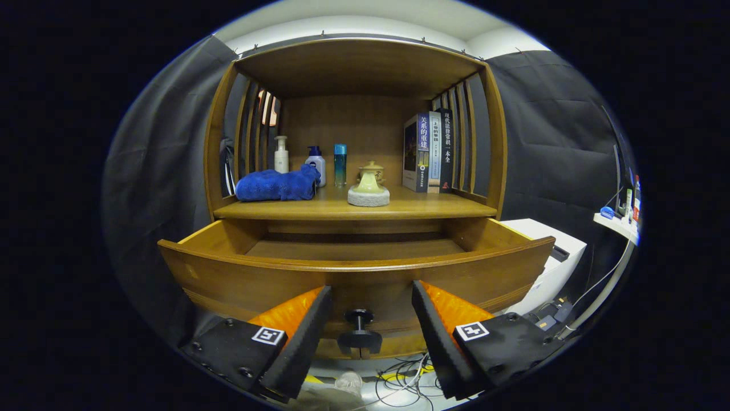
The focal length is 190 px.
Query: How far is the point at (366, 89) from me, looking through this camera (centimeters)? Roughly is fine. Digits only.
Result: 47
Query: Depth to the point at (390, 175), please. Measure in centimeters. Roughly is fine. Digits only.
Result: 62
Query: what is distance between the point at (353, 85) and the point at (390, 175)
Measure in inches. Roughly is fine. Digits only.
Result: 14
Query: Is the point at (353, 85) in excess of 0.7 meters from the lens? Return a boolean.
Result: false
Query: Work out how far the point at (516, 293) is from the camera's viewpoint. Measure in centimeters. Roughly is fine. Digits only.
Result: 16
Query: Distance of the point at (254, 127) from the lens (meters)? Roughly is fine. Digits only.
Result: 0.36
